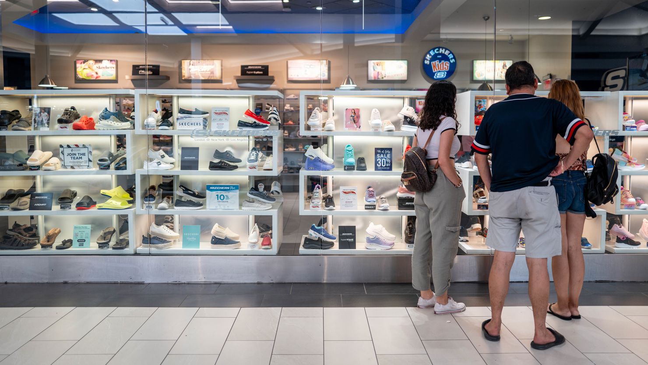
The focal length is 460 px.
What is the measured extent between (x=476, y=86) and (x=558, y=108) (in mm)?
1624

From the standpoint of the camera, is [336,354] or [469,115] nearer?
[336,354]

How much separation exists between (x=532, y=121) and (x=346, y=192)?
80.0 inches

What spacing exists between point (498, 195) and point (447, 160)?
44 centimetres

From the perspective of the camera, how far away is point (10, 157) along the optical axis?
4258 millimetres

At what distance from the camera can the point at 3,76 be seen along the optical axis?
4.16 meters

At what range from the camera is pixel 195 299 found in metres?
3.59

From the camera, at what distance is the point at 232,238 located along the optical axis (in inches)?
167

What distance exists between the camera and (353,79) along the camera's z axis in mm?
4188

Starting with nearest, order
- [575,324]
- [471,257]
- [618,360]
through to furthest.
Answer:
[618,360]
[575,324]
[471,257]

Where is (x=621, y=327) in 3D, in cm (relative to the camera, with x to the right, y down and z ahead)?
(195, 95, 300)

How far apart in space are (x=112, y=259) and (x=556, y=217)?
3534 mm

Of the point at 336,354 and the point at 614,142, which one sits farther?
the point at 614,142

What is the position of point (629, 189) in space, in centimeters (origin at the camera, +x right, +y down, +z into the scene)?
(295, 6, 443)

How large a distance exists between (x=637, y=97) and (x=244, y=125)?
365 cm

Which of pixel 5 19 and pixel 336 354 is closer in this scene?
pixel 336 354

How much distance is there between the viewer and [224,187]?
4.25 metres

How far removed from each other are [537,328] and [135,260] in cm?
321

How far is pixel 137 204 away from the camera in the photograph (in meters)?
4.19

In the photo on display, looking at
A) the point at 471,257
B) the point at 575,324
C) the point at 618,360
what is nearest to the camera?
the point at 618,360

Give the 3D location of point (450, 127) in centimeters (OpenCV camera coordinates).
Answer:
(85, -37, 308)

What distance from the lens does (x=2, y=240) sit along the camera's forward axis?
417 centimetres

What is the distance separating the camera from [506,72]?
2.71 m
